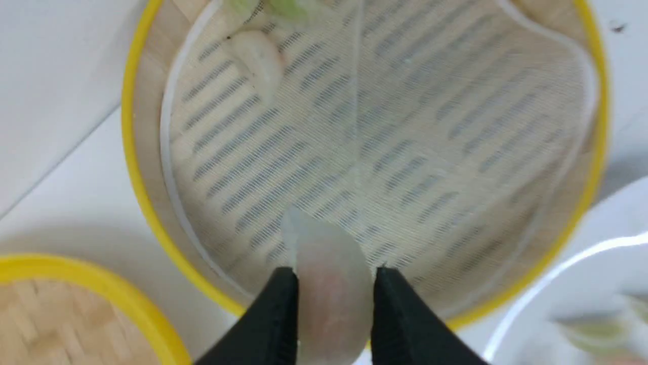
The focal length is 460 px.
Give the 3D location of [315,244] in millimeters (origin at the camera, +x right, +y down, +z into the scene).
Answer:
(-3, 16, 130)

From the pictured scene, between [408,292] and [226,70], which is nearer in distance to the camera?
[408,292]

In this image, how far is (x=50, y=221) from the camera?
301 mm

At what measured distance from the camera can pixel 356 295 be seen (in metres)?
0.123

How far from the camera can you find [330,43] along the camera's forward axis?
0.898ft

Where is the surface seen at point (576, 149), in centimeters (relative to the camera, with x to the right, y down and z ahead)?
(14.5, -2.2, 26.5)

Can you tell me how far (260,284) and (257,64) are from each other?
12.9 centimetres

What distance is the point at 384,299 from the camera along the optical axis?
0.099 metres

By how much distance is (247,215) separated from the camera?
0.889ft

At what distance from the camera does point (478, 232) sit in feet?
0.869

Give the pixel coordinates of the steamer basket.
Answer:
(132, 167)

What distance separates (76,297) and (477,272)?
0.773 ft

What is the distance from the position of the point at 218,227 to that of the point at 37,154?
13.4 centimetres

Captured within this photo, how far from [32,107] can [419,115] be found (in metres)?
0.247

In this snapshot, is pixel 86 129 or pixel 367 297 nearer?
pixel 367 297

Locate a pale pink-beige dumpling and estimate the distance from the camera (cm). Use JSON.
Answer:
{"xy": [332, 298], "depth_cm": 12.1}

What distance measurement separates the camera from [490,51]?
0.888 ft

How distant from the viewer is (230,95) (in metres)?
0.271

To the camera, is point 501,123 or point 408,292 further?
point 501,123
